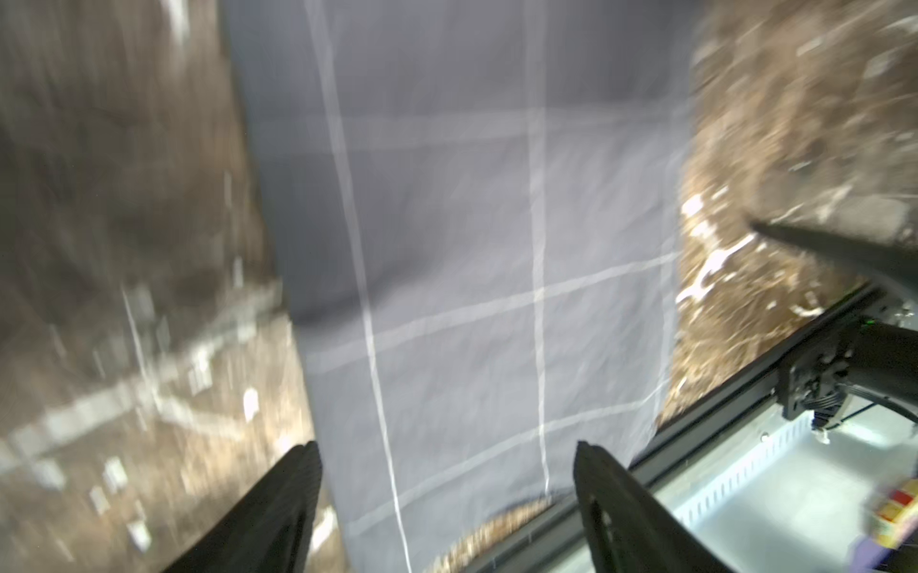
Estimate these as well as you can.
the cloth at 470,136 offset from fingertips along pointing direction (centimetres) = 9.8
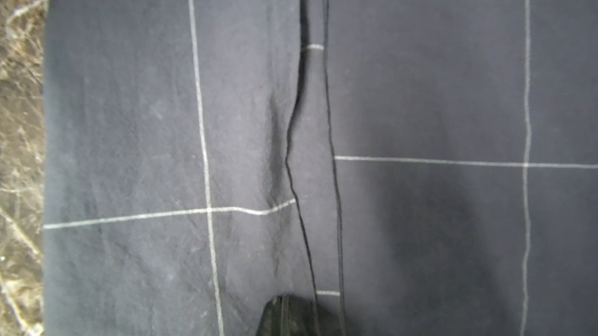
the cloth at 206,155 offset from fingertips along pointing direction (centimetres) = 2.5
